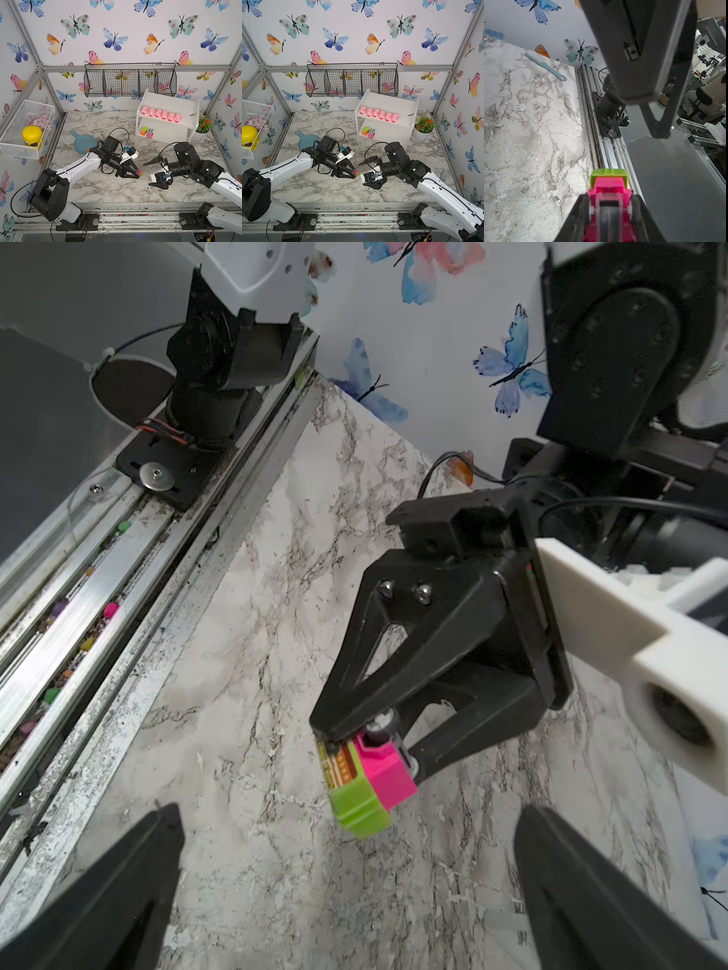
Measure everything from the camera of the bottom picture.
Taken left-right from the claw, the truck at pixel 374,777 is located 11 millimetres to the right.
